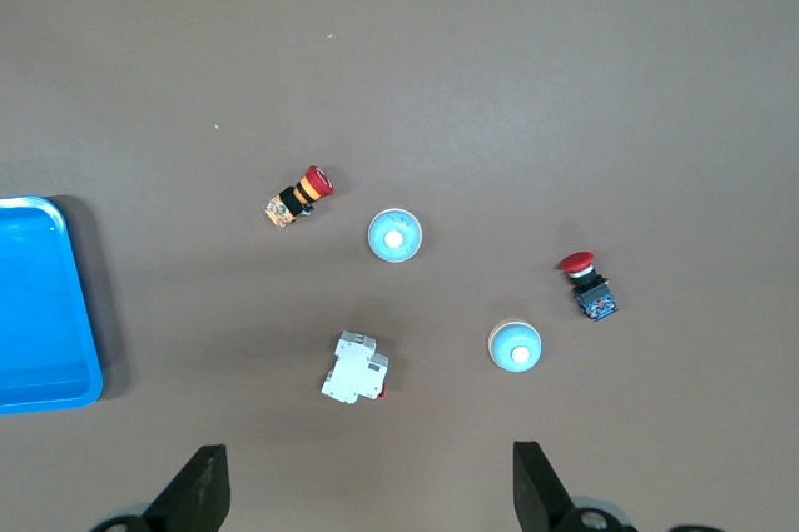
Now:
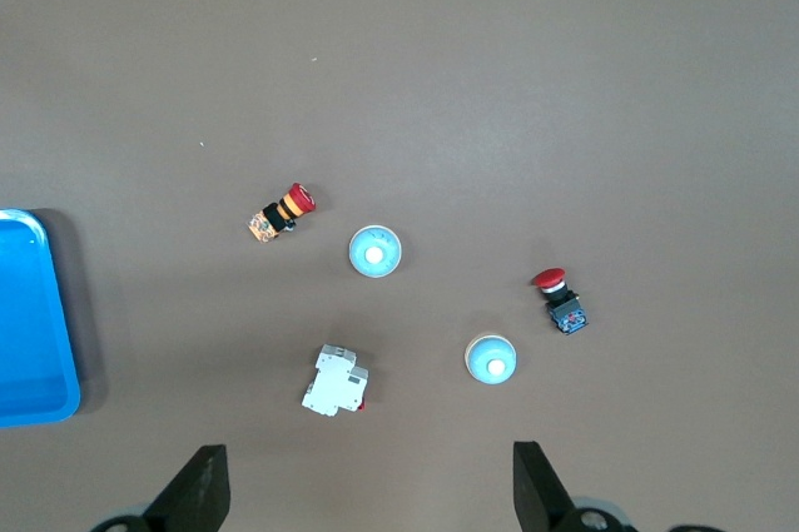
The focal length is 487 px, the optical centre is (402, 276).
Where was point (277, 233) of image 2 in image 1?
[294, 217]
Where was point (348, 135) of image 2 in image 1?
[366, 115]
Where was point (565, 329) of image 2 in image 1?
[593, 316]
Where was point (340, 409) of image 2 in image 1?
[359, 397]
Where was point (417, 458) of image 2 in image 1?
[439, 447]
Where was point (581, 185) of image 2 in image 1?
[611, 164]
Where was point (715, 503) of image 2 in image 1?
[751, 497]
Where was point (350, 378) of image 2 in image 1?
[369, 365]
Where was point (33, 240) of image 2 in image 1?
[52, 228]
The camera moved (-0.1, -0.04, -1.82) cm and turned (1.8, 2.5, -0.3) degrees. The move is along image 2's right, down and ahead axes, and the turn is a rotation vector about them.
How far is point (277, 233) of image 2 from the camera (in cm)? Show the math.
In image 1: (294, 217)
Lens distortion: small
Corrected for the turn = (294, 217) rotated by (-1.8, -2.5, 0.3) degrees = (272, 231)
Shift in x = 272 − 277 = -5 px, too small to triangulate
Depth ≈ 56.8 cm
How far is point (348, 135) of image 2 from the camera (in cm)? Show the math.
In image 1: (366, 115)
Lens distortion: small
Corrected for the turn = (366, 115) rotated by (-1.8, -2.5, 0.3) degrees = (346, 131)
Shift in y = 131 − 135 = -4 px, too small to triangulate
Depth ≈ 57.8 cm
